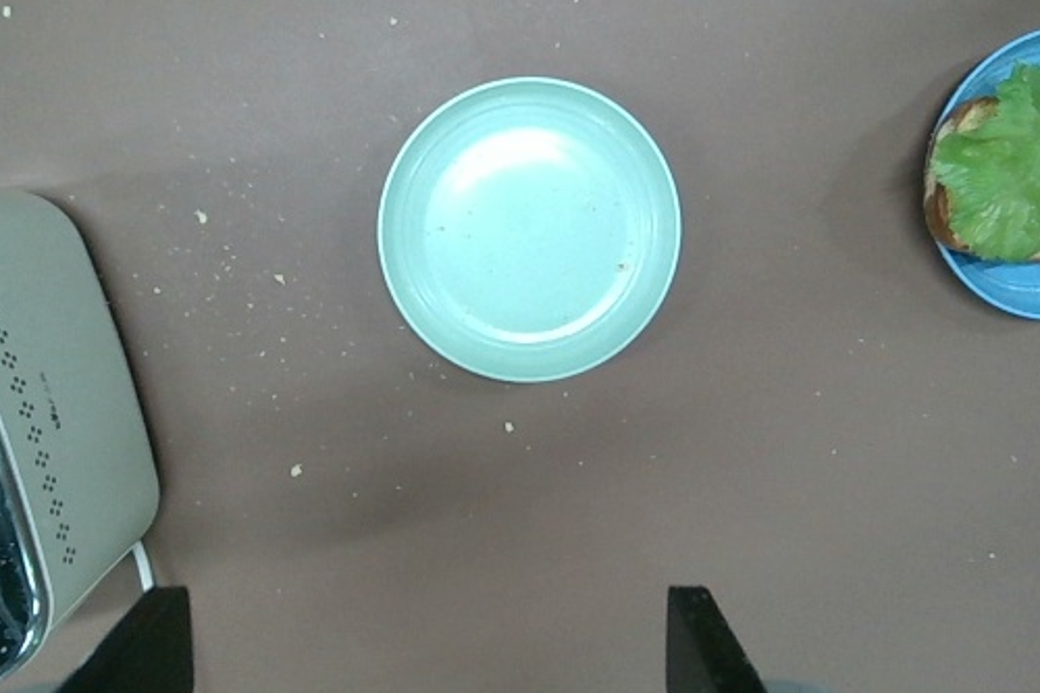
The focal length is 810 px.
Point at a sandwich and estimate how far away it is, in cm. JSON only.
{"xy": [1024, 163], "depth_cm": 50.4}
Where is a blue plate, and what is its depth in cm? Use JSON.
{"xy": [529, 211], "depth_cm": 54.2}
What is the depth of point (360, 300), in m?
0.549
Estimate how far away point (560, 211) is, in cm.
54.3
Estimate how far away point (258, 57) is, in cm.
52.6
